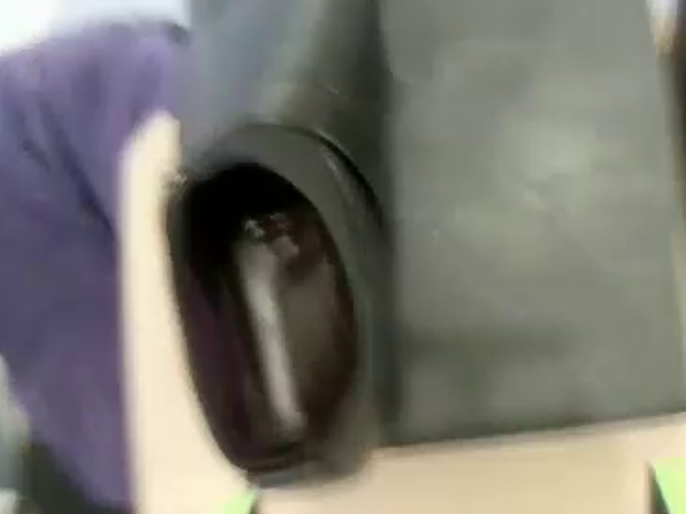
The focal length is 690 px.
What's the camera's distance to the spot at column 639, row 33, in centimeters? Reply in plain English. Looking through the camera, the spot at column 639, row 33 is about 26.6 centimeters away.
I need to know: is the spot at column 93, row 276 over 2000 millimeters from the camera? No.
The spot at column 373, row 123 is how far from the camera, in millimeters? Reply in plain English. The estimated depth of the spot at column 373, row 123 from the camera is 246 millimeters.
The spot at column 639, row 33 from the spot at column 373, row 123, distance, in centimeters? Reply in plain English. The vector from the spot at column 639, row 33 to the spot at column 373, row 123 has a length of 12.7 centimeters.
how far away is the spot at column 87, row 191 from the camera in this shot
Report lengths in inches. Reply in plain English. The camera is separated from the spot at column 87, row 191 by 29.7 inches.
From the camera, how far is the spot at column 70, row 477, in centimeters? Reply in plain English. The spot at column 70, row 477 has a depth from the camera of 92.1 centimeters.
